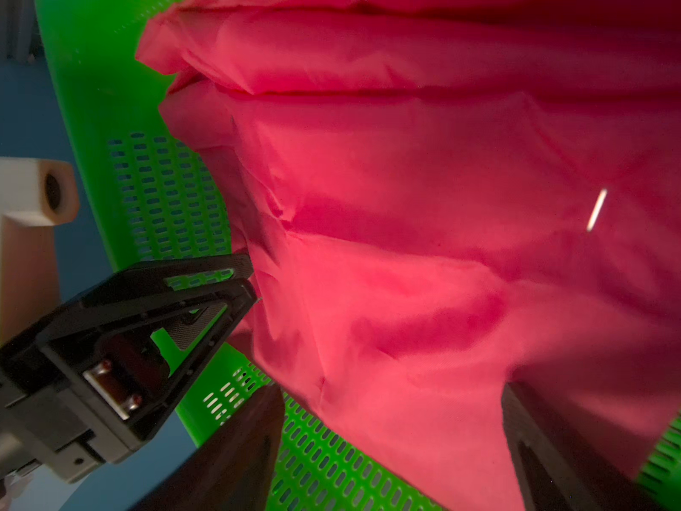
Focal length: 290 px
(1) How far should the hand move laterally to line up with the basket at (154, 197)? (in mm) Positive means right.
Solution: -164
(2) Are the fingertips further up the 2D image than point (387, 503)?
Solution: yes
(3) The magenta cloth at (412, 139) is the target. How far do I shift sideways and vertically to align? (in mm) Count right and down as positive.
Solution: [7, -77]
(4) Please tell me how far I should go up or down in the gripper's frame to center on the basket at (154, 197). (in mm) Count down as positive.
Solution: -27
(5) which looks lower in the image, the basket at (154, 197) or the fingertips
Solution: the fingertips
